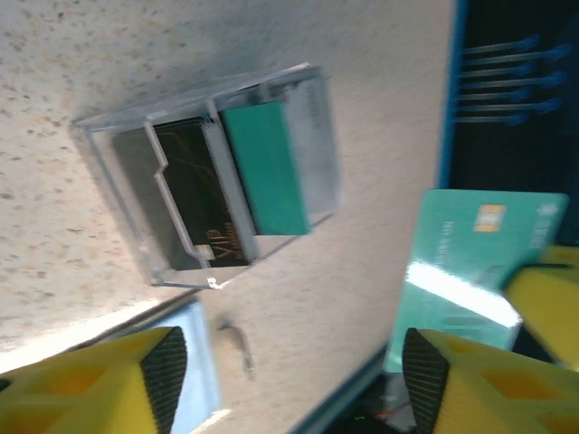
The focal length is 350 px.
Let me know the depth of the box at pixel column 217, row 181. (in m) Tell me briefly. -> Roughly 0.183 m.
What's the camera's distance to the spot at pixel column 295, row 293? (in m) Answer in a sentence. -> The spot at pixel column 295, row 293 sits about 0.339 m away.
What distance is the spot at pixel column 109, row 200 from the camera at? (in m) Tell me briefly. -> Approximately 0.195 m.
which one is more distant the dark card at pixel column 194, row 194 or the spot at pixel column 375, row 280
Tell me briefly. -> Looks like the spot at pixel column 375, row 280.
need distance the dark card at pixel column 194, row 194 to the box at pixel column 217, row 181
(in m) Answer in a sentence. -> The distance is about 0.017 m.
How far is the spot at pixel column 554, row 100 from where the picture was taken? (in m) Tell me briefly. -> Somewhere near 0.526 m.
I'd like to know which is nearer the camera: the spot at pixel column 531, row 183 or the spot at pixel column 242, row 135. Answer in a sentence. -> Pretty sure it's the spot at pixel column 242, row 135.
For this image, determine the depth of the spot at pixel column 465, row 289. (in m) Answer in a sentence. -> It's about 0.139 m away.
